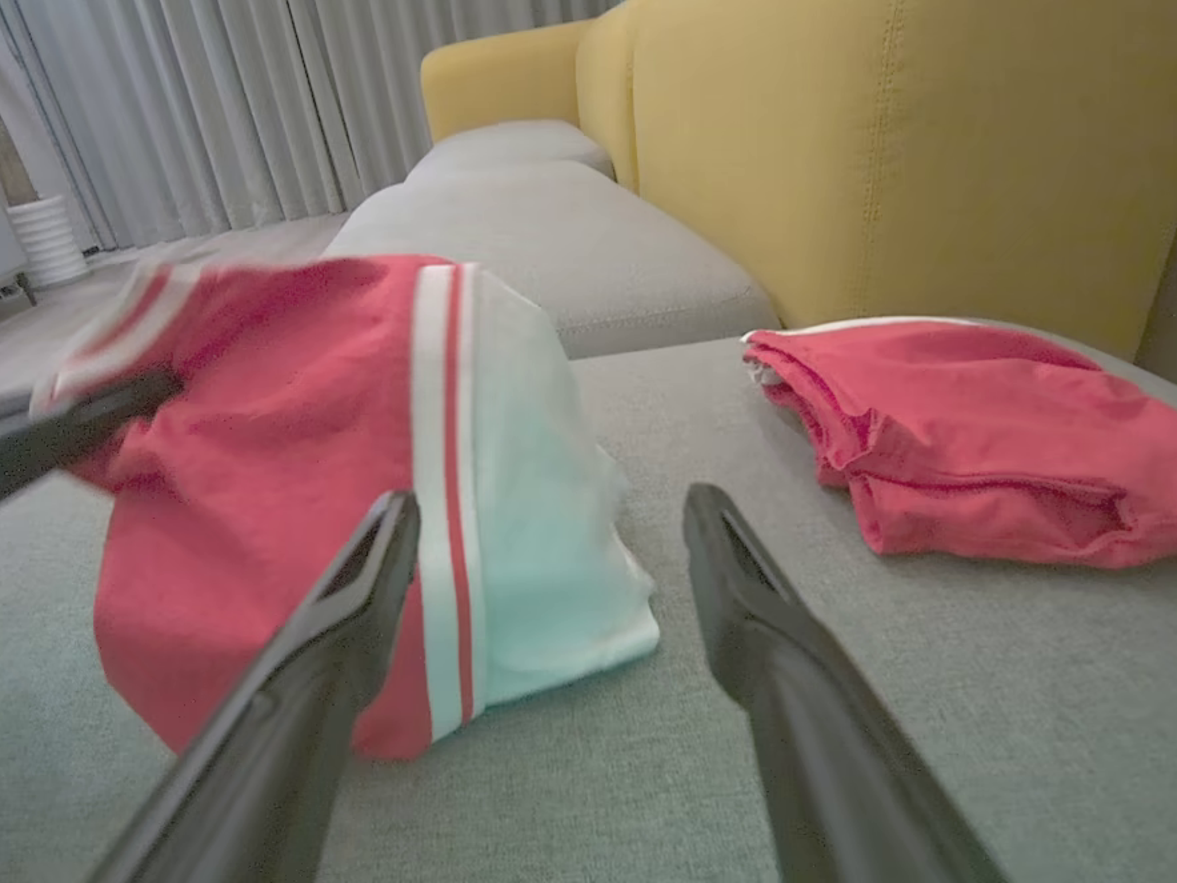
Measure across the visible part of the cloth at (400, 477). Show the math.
Physical size: about 14.0 cm
Endpoints: (105, 557), (585, 428)
Size in pixels = sqrt((585 - 105)^2 + (557 - 428)^2) = 497 px
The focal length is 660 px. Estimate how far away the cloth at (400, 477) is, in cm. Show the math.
Distance from the camera = focal length * physical size / size in pixels = 660 * 14.0 / 497 = 18.6 cm
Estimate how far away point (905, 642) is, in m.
0.214
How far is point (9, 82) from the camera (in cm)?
305.0
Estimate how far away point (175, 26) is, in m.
3.047
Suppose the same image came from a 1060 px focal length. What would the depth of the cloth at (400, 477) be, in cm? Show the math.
Distance from the camera = focal length * physical size / size in pixels = 1060 * 14.0 / 497 = 29.9 cm
